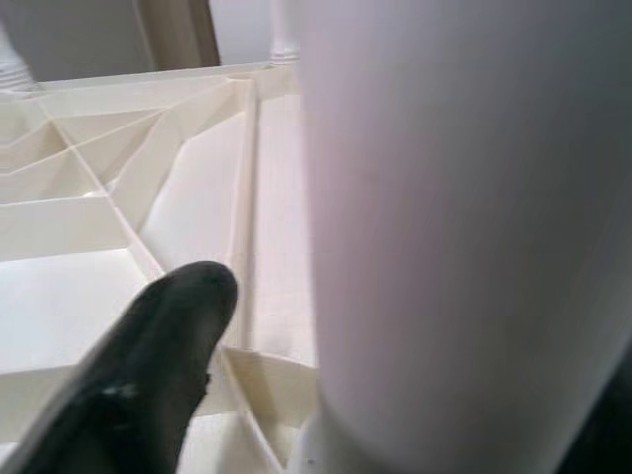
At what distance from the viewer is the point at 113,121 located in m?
0.323

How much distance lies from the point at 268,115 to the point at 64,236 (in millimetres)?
205

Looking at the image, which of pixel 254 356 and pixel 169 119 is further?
pixel 169 119

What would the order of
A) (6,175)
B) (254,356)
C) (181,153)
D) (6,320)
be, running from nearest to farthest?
1. (254,356)
2. (6,320)
3. (6,175)
4. (181,153)

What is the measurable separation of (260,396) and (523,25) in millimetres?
99

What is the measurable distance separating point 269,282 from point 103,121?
247 mm

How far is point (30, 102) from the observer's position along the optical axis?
36.7 cm

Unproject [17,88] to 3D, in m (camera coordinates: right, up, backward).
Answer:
(-0.283, 0.136, -0.374)

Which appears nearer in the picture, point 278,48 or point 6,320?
point 6,320

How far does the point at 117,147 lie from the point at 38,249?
0.335ft

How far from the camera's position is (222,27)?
0.467 meters

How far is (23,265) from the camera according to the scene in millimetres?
194

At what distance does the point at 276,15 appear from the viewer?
37.6 cm

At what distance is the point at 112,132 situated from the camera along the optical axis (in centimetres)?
27.5

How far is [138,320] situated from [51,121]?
0.308 meters

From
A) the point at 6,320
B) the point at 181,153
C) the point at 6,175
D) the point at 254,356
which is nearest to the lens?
the point at 254,356

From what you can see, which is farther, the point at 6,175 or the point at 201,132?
the point at 201,132

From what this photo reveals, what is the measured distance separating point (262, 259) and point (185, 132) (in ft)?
0.614

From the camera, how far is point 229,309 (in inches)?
3.63

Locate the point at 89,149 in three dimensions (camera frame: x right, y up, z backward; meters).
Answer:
(-0.149, 0.054, -0.259)

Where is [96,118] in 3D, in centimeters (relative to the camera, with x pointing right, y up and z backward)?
(-17.9, 9.2, -32.2)

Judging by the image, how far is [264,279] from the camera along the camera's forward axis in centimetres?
16.5

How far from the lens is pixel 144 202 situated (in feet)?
0.764
